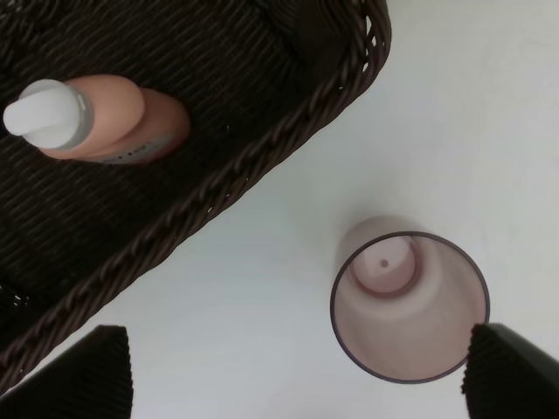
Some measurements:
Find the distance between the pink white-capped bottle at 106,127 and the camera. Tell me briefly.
Maybe 22.8 cm.
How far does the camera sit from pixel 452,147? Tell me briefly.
Somewhere near 32.1 cm.
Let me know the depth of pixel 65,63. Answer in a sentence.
That's 31.9 cm.
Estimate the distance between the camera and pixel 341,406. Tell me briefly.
About 34.6 cm from the camera.
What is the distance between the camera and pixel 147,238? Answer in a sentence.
The depth is 23.6 cm.
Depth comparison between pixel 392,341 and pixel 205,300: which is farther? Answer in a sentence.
I think pixel 205,300.
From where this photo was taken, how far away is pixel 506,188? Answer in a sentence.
The depth is 32.1 cm.
